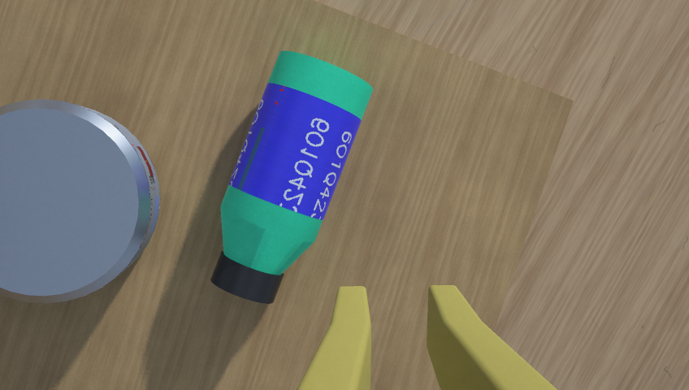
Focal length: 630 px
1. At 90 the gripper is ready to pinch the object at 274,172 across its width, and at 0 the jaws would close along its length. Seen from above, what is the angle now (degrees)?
68
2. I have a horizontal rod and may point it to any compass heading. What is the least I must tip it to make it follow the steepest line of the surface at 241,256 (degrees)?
34
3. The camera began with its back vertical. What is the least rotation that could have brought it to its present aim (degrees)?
82
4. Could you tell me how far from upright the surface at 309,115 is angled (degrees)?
88
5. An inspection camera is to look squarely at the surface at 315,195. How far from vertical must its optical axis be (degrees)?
38
